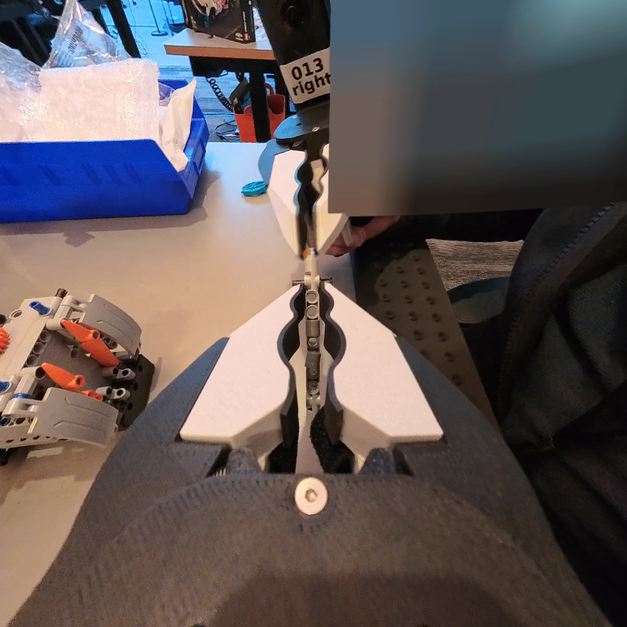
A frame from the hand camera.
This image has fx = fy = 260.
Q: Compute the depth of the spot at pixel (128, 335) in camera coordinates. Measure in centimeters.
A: It's 20.5cm away.
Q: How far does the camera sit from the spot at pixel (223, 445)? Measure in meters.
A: Depth: 0.062m.
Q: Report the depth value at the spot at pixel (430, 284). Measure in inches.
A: That's 11.2in.
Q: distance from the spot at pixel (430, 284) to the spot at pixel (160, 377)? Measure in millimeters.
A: ~284mm
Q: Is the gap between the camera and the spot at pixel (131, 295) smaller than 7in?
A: No
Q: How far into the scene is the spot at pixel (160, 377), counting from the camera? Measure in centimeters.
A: Maybe 24.0cm.
